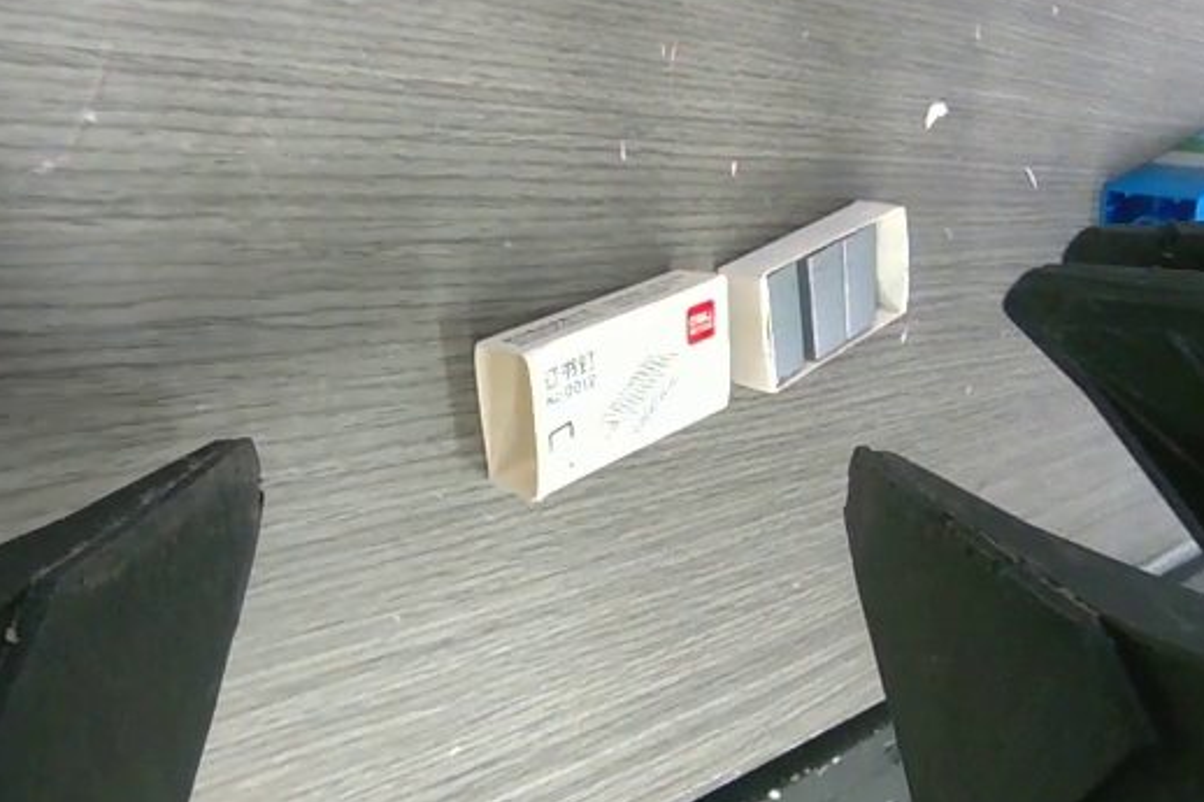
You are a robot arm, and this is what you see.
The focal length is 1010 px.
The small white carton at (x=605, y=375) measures 31 mm across.
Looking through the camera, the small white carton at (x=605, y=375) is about 192 mm away.
